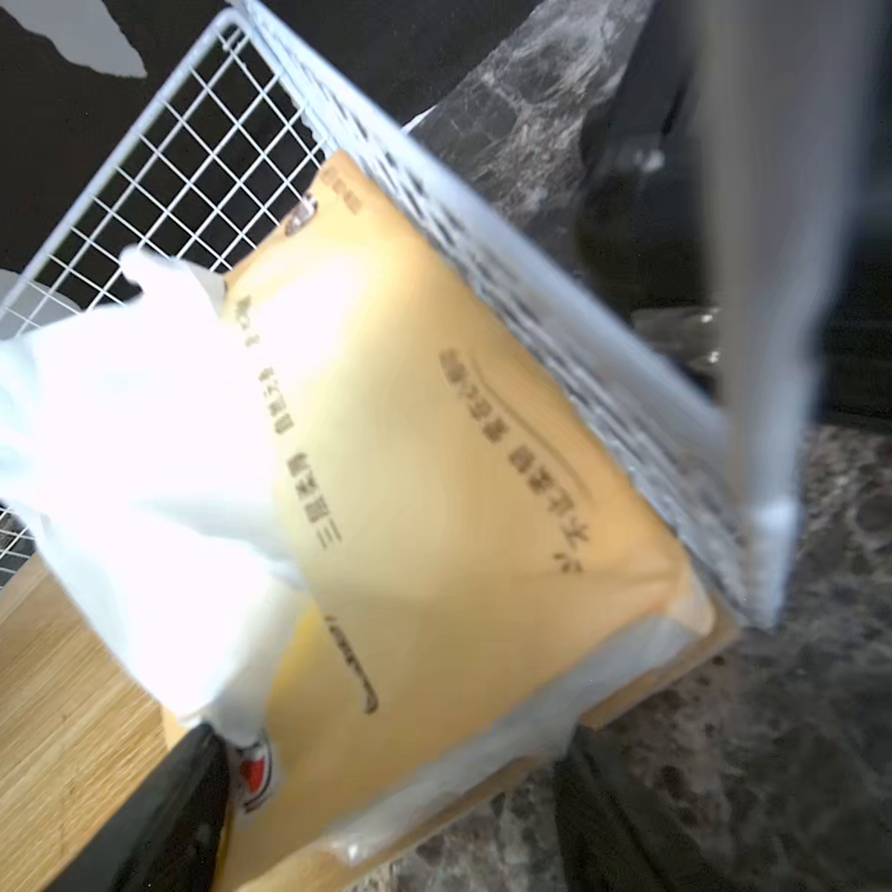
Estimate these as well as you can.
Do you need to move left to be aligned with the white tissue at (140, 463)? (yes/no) Yes
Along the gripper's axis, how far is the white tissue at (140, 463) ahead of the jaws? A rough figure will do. 0.03 meters forward.
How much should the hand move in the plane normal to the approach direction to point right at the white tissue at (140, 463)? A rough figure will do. 0.05 meters left; 0.04 meters up.
